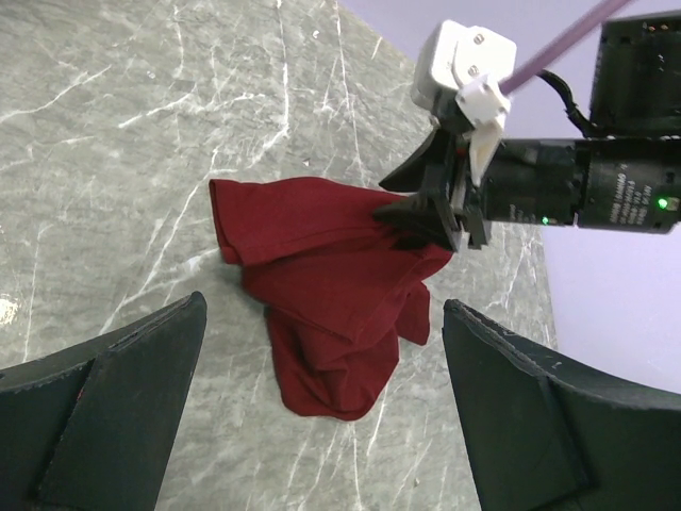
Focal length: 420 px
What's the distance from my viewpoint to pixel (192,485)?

approx. 0.316 meters

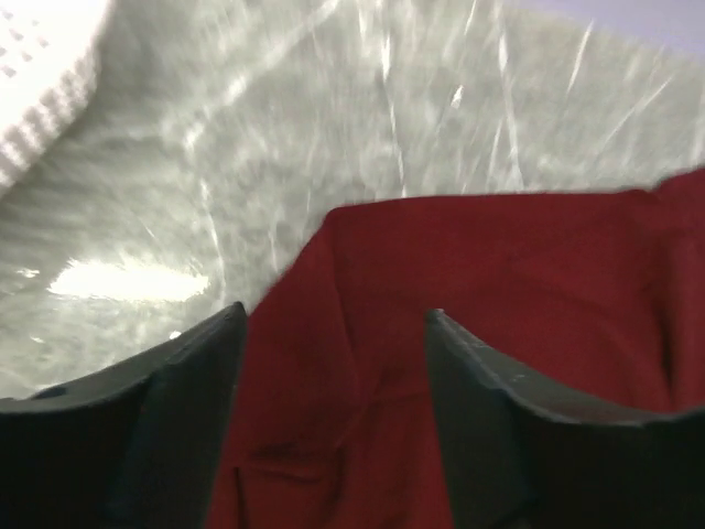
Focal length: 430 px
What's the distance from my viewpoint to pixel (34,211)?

approx. 0.231 meters

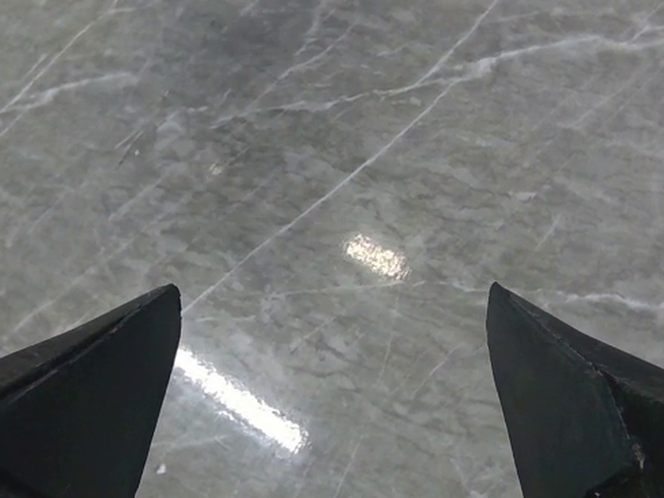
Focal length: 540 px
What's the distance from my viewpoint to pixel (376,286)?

approx. 0.362 meters

